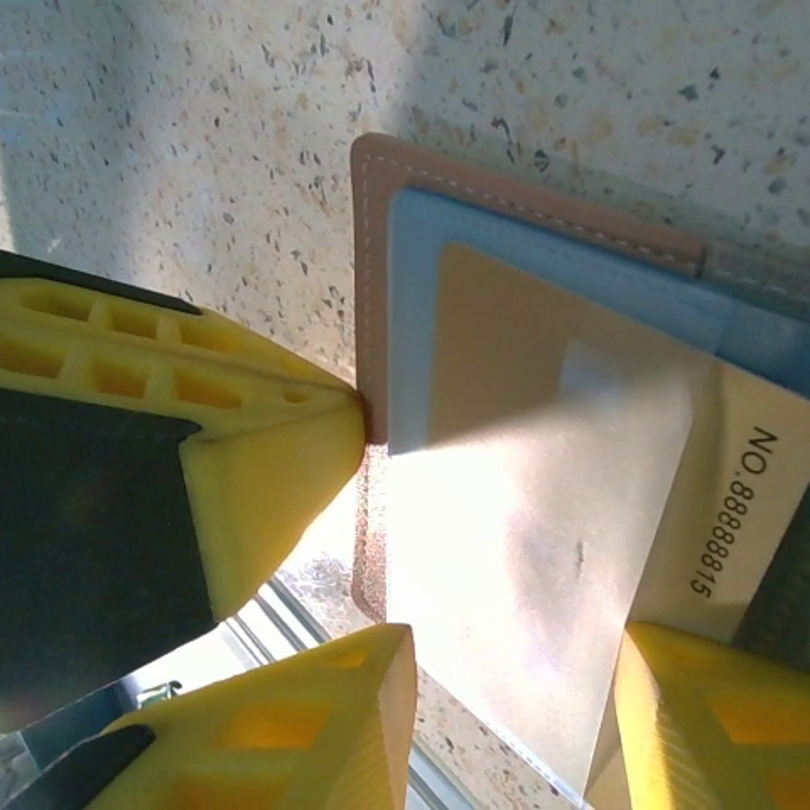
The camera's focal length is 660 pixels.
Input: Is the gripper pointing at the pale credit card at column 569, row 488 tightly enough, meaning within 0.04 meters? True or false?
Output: True
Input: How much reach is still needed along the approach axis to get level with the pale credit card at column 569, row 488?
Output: ~0.3 inches
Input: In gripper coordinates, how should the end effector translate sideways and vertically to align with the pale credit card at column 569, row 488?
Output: Right by 0.3 inches and up by 0.9 inches
